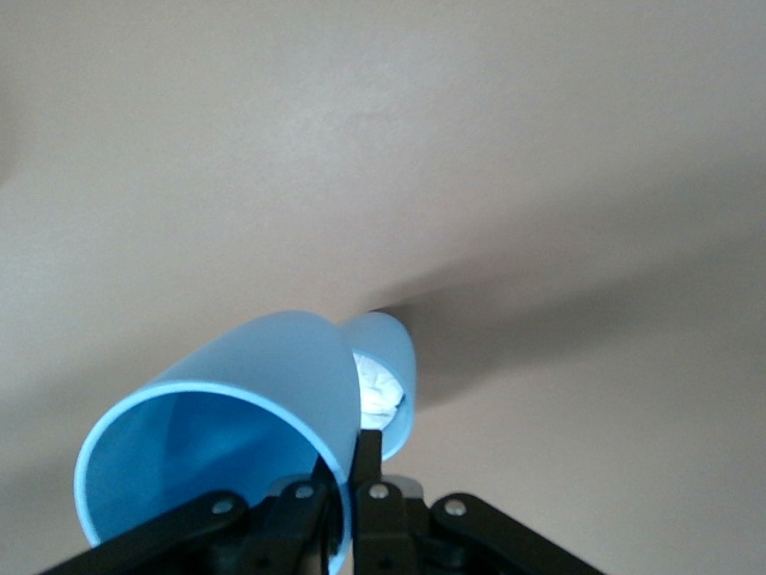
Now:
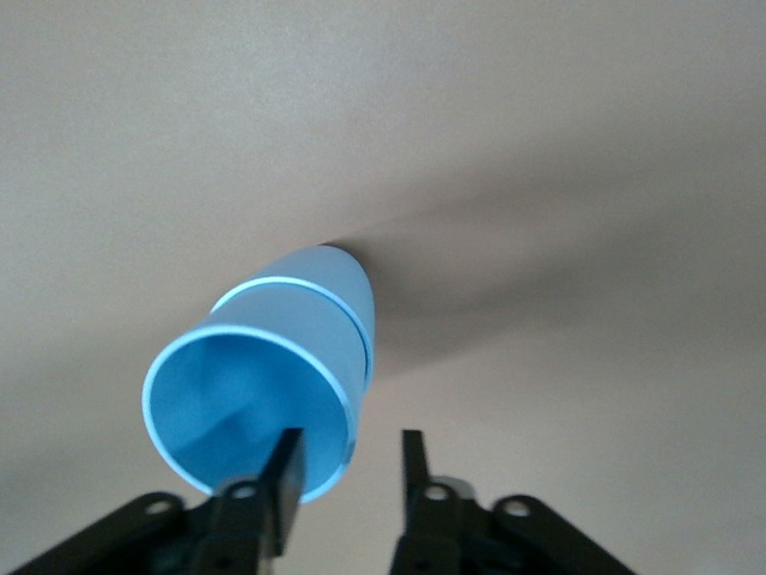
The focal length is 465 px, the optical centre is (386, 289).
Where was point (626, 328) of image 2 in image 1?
[638, 386]
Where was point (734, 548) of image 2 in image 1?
out of view
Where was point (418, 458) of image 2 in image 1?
on the gripper
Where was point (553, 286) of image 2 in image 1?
[570, 348]
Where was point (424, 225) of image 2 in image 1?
[458, 296]
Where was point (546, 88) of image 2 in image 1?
[558, 187]
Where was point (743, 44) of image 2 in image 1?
[722, 154]
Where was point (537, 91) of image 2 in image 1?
[551, 190]
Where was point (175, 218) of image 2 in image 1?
[256, 287]
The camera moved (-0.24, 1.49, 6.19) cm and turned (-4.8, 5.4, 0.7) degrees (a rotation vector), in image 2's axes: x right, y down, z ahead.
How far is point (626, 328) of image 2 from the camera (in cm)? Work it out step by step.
Match in image 1: (638, 386)
Lens distortion: small
Corrected for the turn = (638, 386) rotated by (4.8, -5.4, -0.7) degrees = (582, 340)
Parallax in x = 582 - 626 = -44 px
Pixels from centre = 582 - 386 = 196 px
Depth = (focal length * move right - pixels from centre * move ahead) / parallax = (465 * (-0.24) - 196 * 6.19) / (-44) = (-111.6 - 1213.24) / (-44) = -1324.84 / (-44) = 30.1 cm
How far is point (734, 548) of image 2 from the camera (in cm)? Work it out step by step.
Match in image 1: out of view, so can't triangulate
Estimated depth: about 36.1 cm
